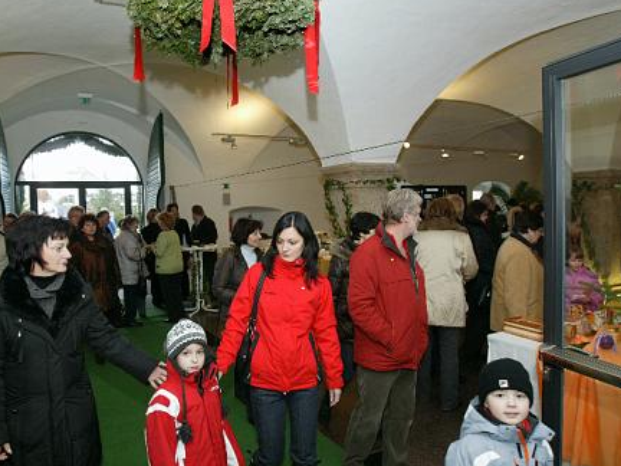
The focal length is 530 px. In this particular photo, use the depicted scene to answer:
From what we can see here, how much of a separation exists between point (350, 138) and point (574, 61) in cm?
481

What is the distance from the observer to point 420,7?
18.2 feet

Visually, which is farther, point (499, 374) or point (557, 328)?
point (557, 328)

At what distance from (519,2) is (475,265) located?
9.99ft

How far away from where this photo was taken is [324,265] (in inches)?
278

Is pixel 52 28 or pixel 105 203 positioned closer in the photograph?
pixel 52 28

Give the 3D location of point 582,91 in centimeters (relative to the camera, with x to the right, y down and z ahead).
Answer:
(119, -62, 239)

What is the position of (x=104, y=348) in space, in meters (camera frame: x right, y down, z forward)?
(-0.94, 0.53, 2.36)

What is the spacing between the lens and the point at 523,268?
13.9 ft

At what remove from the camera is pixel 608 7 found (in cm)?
593

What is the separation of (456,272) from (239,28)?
8.09ft

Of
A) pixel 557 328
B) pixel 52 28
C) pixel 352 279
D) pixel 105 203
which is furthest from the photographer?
pixel 105 203

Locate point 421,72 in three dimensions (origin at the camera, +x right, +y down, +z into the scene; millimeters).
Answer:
(1361, -1974, 6574)

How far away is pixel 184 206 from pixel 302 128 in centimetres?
711

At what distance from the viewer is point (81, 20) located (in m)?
6.23

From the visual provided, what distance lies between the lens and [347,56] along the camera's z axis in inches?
240

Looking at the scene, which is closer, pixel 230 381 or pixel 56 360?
pixel 56 360

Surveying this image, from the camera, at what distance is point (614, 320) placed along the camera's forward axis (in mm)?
2923

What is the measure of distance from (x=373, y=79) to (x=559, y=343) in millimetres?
4677

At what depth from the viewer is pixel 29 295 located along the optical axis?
209 centimetres

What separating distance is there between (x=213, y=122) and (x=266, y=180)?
3.57m

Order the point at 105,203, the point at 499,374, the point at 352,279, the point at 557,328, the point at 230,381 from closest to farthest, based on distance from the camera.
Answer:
the point at 499,374 → the point at 557,328 → the point at 352,279 → the point at 230,381 → the point at 105,203

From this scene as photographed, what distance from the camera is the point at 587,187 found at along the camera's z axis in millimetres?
2584
